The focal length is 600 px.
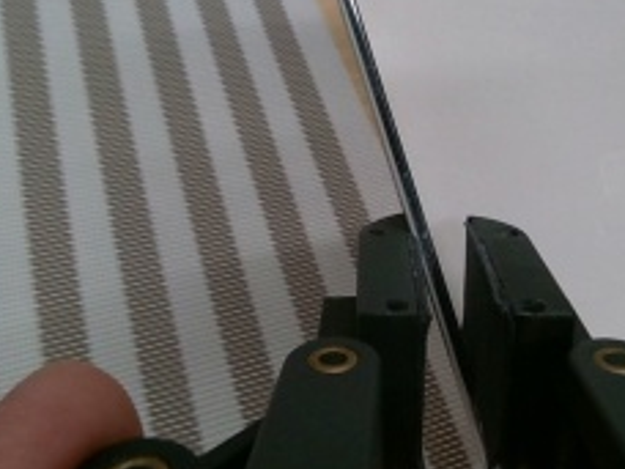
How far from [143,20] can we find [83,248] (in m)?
0.098

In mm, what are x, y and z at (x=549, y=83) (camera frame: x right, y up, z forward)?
(65, 41, 155)

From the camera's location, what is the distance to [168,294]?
7.07 inches

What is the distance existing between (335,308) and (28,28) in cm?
18.9

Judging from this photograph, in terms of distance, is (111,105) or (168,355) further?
(111,105)

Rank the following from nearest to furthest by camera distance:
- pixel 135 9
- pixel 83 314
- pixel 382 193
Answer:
pixel 83 314, pixel 382 193, pixel 135 9

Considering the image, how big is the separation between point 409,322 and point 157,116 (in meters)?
0.160

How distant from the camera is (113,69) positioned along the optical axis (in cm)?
21.9

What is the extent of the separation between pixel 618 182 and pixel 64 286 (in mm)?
156

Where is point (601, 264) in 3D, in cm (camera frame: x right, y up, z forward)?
(7.2, -0.8, 14.0)

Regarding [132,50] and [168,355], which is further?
[132,50]

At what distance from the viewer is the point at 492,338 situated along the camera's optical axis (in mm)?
78

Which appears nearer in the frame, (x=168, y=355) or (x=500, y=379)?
(x=500, y=379)

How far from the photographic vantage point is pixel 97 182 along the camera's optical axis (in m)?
0.195

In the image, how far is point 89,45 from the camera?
223 millimetres

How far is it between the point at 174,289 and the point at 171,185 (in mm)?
37

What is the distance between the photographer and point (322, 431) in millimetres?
59

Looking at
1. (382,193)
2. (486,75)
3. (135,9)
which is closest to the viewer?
(486,75)

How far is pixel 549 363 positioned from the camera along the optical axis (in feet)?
0.231

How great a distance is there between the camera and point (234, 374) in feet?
0.558

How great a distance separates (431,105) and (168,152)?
98 millimetres

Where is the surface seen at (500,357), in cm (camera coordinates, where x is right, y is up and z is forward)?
(2.4, -1.6, 7.4)

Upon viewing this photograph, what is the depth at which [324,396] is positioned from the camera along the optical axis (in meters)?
0.065
